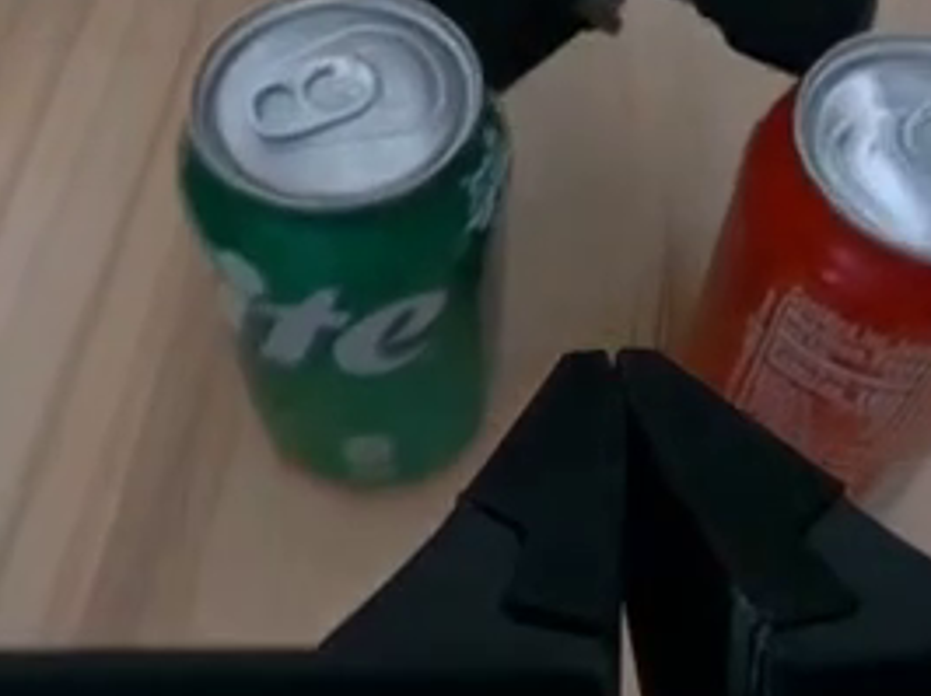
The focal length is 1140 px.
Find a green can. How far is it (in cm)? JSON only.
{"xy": [341, 141], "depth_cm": 19.9}
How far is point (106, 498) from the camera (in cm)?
29.2
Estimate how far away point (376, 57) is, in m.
0.209
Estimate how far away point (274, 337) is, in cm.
22.4
